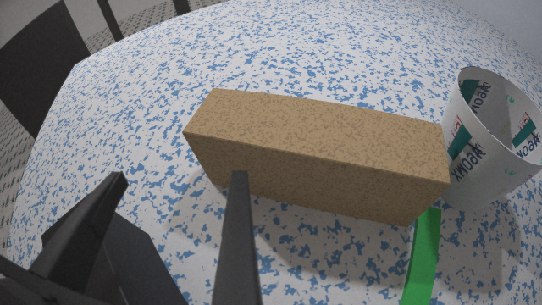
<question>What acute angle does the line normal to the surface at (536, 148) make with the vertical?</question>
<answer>roughly 85°</answer>
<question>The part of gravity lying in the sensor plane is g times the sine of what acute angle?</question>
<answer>roughly 37°</answer>
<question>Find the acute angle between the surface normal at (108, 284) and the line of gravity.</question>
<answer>roughly 0°</answer>
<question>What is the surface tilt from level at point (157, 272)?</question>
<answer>roughly 90°</answer>
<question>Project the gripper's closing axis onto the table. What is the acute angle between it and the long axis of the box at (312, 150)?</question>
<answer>roughly 19°</answer>
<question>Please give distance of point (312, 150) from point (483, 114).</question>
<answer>roughly 21.7 cm</answer>
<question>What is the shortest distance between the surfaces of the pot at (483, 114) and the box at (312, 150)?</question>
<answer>roughly 1.4 cm</answer>
